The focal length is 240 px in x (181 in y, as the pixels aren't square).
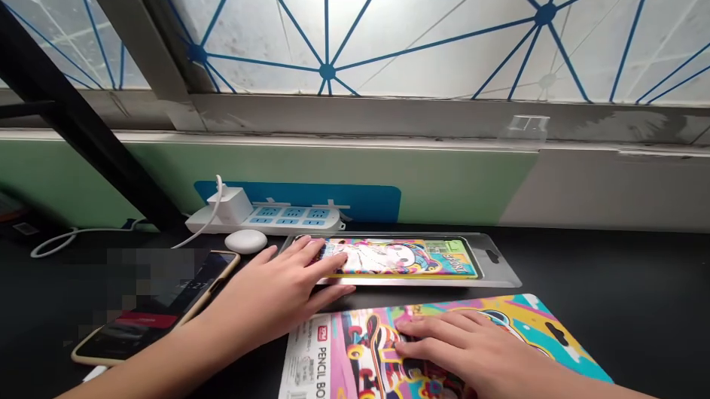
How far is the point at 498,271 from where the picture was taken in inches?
10.16

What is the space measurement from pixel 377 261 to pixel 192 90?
1.358ft

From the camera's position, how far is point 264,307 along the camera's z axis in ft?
0.624

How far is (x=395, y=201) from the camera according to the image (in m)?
0.414

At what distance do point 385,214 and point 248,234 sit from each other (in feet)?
0.752

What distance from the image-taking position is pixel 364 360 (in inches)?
7.80

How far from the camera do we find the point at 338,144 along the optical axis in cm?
38.9

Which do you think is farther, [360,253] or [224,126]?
[224,126]

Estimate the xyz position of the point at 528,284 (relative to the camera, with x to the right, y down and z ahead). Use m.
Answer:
(0.305, 0.197, 0.375)

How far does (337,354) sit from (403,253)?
15.6 cm

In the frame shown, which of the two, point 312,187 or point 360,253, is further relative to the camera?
point 312,187

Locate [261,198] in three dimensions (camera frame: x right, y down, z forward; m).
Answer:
(-0.162, -0.001, 0.432)

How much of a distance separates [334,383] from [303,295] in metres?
0.101

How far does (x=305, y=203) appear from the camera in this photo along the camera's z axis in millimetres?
431

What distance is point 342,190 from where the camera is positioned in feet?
1.383

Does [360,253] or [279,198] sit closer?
[360,253]

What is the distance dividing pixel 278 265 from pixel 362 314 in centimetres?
11.6

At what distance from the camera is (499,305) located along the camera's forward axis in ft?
0.809

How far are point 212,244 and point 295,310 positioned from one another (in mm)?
281

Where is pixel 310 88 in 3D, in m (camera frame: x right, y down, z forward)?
(-0.062, -0.209, 0.378)

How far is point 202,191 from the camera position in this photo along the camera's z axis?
0.429 metres
